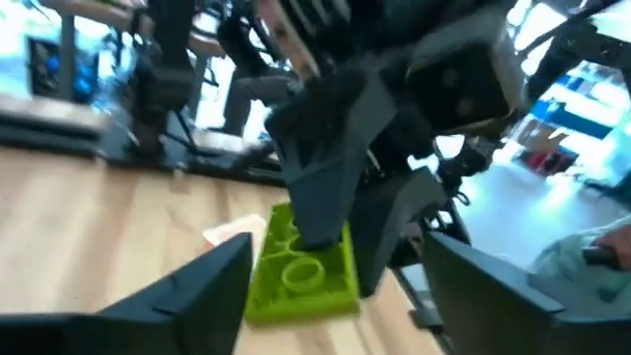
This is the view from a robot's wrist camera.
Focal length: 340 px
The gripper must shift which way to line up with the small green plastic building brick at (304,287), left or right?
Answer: Left.
